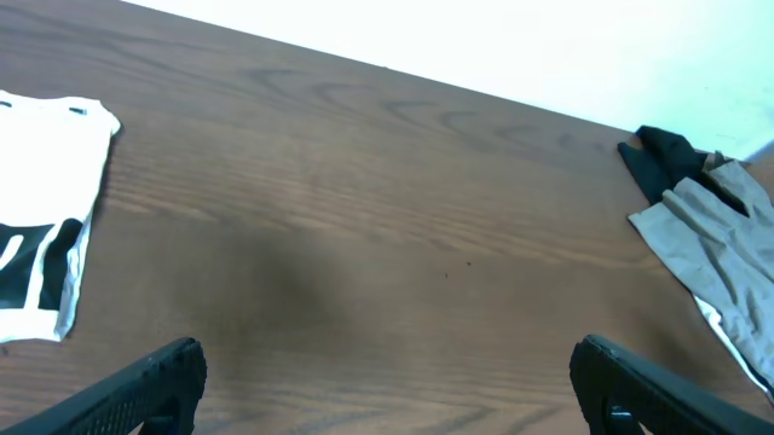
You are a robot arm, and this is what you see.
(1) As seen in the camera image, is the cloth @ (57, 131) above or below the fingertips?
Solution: Above.
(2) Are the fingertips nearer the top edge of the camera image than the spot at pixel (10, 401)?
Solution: Yes.
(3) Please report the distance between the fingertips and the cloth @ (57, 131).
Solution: About 431 millimetres.
